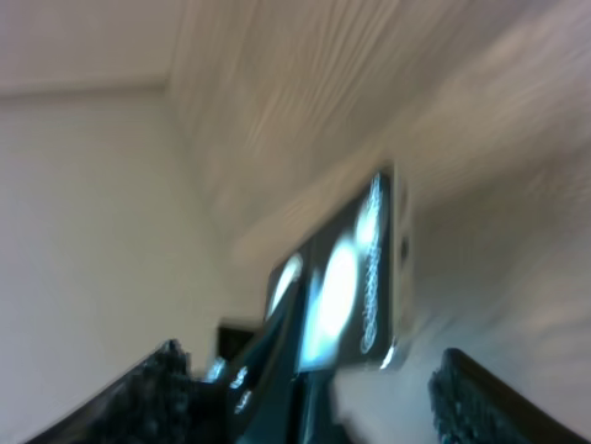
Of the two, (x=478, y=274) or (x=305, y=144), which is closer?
(x=478, y=274)

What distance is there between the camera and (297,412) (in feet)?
0.601

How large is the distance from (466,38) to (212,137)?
53.0 centimetres

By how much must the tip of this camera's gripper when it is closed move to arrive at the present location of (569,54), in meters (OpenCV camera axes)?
(0.134, -0.119, 0.098)

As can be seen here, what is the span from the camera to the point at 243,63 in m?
0.519

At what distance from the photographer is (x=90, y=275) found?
0.782 meters

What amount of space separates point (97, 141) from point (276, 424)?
83.0cm

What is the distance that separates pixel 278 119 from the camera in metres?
0.477

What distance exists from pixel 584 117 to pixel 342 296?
0.156 m

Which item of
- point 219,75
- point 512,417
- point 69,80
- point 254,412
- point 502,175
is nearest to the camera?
point 512,417

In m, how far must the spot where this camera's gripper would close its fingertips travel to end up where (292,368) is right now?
0.093

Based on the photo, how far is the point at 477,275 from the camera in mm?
286

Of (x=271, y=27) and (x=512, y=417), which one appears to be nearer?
(x=512, y=417)

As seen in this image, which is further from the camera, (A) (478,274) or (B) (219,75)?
(B) (219,75)

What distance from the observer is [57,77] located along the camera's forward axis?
0.735 metres

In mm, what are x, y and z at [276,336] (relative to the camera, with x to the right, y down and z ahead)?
(-9, 57, 203)

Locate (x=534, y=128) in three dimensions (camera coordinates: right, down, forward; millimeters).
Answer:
(137, -53, 218)

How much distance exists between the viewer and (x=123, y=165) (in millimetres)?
859

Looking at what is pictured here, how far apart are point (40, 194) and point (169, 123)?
0.964 ft

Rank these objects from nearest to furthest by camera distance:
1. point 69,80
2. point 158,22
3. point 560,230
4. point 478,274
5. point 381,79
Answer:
1. point 560,230
2. point 478,274
3. point 381,79
4. point 158,22
5. point 69,80

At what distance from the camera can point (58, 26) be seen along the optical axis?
0.615 metres

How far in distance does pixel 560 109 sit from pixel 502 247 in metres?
0.095

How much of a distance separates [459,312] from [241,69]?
0.398m

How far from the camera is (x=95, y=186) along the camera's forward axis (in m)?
0.827

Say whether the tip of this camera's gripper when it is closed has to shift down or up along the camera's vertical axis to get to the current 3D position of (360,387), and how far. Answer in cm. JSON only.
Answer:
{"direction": "down", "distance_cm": 17.4}

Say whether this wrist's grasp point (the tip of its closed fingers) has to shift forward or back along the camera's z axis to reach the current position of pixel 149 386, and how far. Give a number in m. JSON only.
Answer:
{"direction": "back", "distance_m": 0.020}

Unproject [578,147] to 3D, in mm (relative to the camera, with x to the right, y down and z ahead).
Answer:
(150, -40, 202)
